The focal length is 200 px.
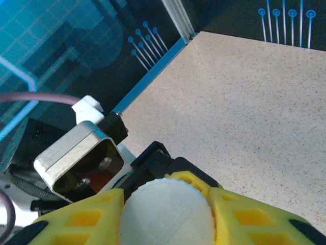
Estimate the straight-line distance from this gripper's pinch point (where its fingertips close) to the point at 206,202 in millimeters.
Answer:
22

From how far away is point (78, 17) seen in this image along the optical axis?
562 millimetres

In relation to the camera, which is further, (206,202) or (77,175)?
(77,175)

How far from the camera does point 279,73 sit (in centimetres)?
46.4

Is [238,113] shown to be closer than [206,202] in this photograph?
No

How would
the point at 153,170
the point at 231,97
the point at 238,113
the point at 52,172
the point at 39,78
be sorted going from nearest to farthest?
the point at 52,172, the point at 153,170, the point at 238,113, the point at 231,97, the point at 39,78

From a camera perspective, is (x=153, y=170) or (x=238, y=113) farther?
(x=238, y=113)

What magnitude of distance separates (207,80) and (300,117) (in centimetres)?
25.7

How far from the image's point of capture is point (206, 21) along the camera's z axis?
25.97 inches

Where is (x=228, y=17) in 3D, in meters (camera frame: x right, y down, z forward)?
(0.186, -0.311, 0.574)

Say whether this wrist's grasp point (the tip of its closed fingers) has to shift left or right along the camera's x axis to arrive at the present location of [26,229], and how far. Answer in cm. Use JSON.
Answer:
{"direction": "left", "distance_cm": 4.2}

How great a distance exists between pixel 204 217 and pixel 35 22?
0.637 meters

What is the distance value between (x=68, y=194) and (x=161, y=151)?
0.278ft

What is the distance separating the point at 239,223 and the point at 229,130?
409mm

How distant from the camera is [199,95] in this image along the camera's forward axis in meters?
0.553

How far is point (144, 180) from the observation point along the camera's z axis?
164mm

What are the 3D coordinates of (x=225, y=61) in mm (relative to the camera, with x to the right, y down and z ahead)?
(178, -182, 575)

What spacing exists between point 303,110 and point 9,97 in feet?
1.519

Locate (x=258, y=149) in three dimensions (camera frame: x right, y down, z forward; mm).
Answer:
(189, 49, 395)

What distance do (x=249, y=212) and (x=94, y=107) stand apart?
11.9cm

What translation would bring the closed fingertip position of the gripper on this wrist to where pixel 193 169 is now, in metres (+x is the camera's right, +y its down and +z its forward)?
(0.021, -0.001, 0.059)

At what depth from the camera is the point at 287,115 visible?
0.403m

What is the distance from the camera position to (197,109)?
1.741 ft

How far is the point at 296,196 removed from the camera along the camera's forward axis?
0.324 meters

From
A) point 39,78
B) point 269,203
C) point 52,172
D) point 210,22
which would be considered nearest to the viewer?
point 52,172

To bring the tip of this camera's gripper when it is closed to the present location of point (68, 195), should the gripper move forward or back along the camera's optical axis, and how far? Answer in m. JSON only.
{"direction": "forward", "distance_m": 0.025}

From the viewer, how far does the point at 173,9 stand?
0.693 metres
